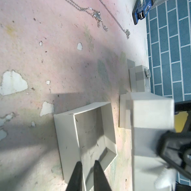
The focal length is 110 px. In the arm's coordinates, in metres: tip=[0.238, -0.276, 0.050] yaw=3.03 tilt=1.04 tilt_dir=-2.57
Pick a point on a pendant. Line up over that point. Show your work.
Pendant: pixel (97, 14)
Where the gripper would land: (71, 156)
Error right in the image ≈ 0.067 m
Error up in the image ≈ 0.196 m
Image right, in the arm's axes = (cos(yaw), sin(yaw)) = (cos(3.03), sin(3.03)) = (-0.994, 0.111)
Image up, in the arm's axes = (-sin(yaw), cos(yaw)) = (-0.111, -0.994)
Move = error right × image right + error up × image up = 0.067 × (-0.994, 0.111) + 0.196 × (-0.111, -0.994) = (-0.088, -0.187) m
Target = tip + move = (0.238, -0.276) + (-0.088, -0.187) = (0.150, -0.463) m
Distance to move = √((-0.088)² + (-0.187)²) = 0.207 m
Lined up already (within 0.02 m)? 0.207 ≥ 0.02, so no
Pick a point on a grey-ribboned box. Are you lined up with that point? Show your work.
Grey-ribboned box: pixel (138, 79)
Where the gripper would land: (71, 156)
Error right in the image ≈ 0.232 m
Error up in the image ≈ 0.122 m
Image right, in the arm's axes = (cos(yaw), sin(yaw)) = (cos(3.03), sin(3.03)) = (-0.994, 0.111)
Image up, in the arm's axes = (-sin(yaw), cos(yaw)) = (-0.111, -0.994)
Move = error right × image right + error up × image up = 0.232 × (-0.994, 0.111) + 0.122 × (-0.111, -0.994) = (-0.244, -0.096) m
Target = tip + move = (0.238, -0.276) + (-0.244, -0.096) = (-0.006, -0.372) m
Distance to move = √((-0.244)² + (-0.096)²) = 0.262 m
Lined up (within 0.02 m)? 0.262 ≥ 0.02, so no
